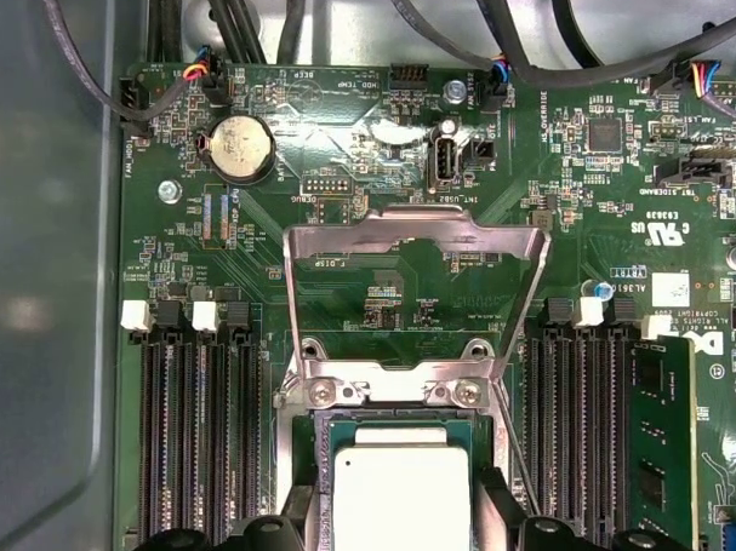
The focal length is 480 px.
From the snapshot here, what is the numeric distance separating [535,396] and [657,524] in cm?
4.9

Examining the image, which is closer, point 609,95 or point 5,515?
point 5,515

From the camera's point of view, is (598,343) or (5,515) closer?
(5,515)

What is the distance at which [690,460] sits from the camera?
12.8 centimetres

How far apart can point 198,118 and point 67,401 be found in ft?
0.314

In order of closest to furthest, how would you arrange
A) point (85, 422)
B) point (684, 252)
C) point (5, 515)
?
point (5, 515) → point (85, 422) → point (684, 252)

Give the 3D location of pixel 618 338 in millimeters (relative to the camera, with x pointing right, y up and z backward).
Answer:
(79, -20, -151)

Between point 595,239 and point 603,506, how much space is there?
88 mm

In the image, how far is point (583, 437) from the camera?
0.513 feet

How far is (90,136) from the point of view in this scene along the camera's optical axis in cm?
14.3

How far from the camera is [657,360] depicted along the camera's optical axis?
142 mm

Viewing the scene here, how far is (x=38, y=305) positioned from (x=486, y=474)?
133 mm

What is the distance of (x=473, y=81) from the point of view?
16.3 centimetres

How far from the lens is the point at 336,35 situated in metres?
0.177

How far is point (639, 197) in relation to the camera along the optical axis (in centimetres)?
16.4

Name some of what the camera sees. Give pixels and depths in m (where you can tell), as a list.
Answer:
- motherboard (340, 165): 0.160 m
- cpu cover (417, 219)

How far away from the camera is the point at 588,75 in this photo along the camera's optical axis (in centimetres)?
15.6

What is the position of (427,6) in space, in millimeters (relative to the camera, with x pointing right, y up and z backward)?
(22, 100, -178)
